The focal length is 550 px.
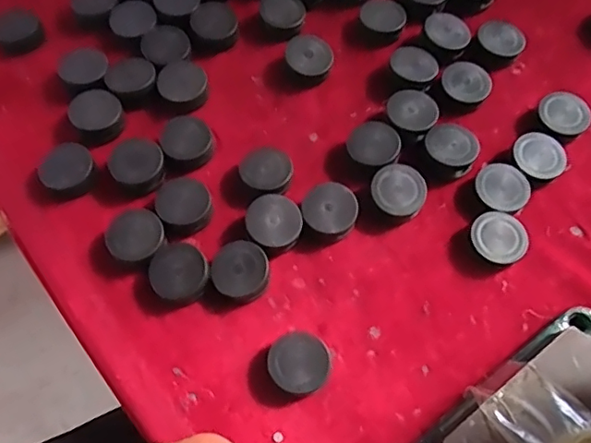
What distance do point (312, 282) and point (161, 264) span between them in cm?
8.9

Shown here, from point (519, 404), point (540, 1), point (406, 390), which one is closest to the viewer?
point (519, 404)

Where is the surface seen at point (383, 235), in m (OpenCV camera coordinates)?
(0.054, 0.009, 0.337)

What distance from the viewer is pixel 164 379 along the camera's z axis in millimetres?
296

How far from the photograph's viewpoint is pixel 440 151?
1.119 ft

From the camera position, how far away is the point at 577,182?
35.6 cm

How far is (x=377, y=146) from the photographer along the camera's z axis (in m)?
0.340

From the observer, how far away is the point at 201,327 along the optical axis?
1.019 feet

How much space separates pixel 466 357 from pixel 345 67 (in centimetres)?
21.1

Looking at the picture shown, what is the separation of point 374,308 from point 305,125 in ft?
0.431

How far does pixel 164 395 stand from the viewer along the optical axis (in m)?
0.293

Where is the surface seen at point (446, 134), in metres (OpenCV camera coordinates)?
(0.094, -0.055, 0.346)

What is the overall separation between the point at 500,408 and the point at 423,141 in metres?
0.163

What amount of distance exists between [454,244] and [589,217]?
8.8 centimetres

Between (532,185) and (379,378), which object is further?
(532,185)

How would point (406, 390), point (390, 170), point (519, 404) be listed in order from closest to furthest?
point (519, 404)
point (406, 390)
point (390, 170)

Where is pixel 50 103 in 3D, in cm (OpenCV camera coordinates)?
(-16.7, -8.0, 36.6)

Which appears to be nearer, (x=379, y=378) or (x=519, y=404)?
(x=519, y=404)

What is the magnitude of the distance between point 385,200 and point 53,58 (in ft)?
0.823

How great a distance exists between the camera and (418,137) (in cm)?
35.1

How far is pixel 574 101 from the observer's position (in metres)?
0.366

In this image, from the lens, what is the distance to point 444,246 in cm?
33.7

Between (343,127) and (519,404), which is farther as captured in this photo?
(343,127)
